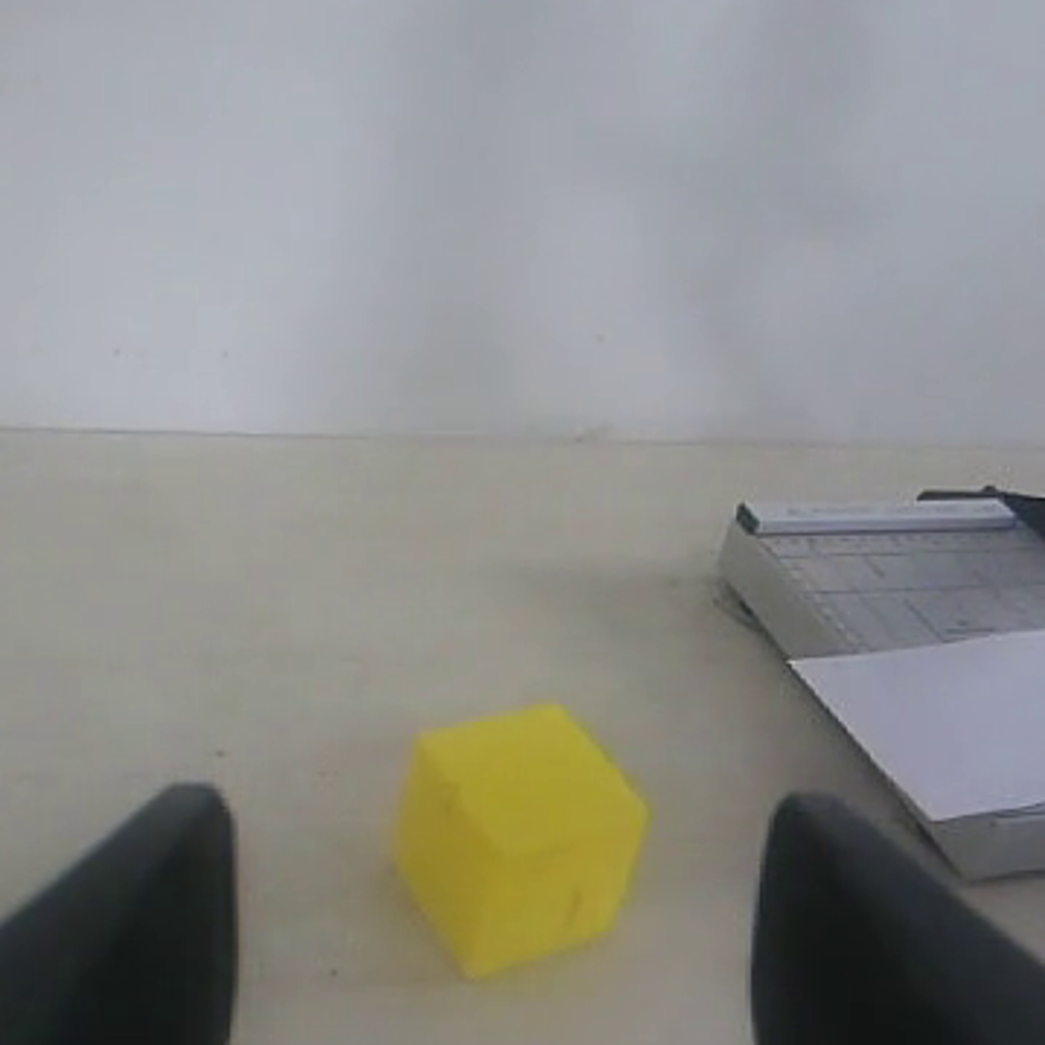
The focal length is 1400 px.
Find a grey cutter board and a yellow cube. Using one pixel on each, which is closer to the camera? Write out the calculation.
Grey cutter board: at (836, 577), depth ≈ 67.8 cm
Yellow cube: at (519, 831), depth ≈ 45.6 cm
Comparison: 45.6 < 67.8
Answer: yellow cube
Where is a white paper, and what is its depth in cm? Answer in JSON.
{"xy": [994, 723], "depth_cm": 59.9}
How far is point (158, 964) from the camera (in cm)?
9.3
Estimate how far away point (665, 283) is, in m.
0.786
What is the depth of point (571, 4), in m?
0.676
